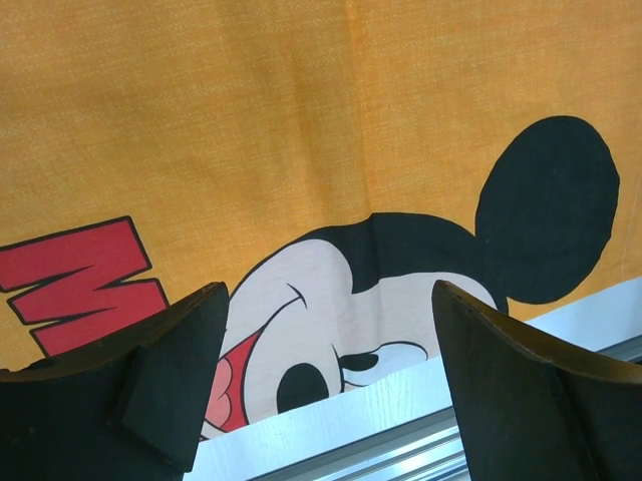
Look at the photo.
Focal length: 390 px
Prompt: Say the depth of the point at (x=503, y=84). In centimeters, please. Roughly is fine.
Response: Approximately 25 centimeters.

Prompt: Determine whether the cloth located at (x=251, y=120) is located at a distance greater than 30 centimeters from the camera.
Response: No.

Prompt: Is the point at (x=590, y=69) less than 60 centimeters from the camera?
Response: Yes.

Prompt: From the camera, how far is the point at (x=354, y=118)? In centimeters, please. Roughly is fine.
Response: Approximately 23 centimeters.

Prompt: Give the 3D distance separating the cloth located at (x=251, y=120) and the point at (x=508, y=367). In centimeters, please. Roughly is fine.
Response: I get 18 centimeters.

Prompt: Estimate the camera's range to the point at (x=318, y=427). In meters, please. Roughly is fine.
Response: 0.32 meters, roughly.

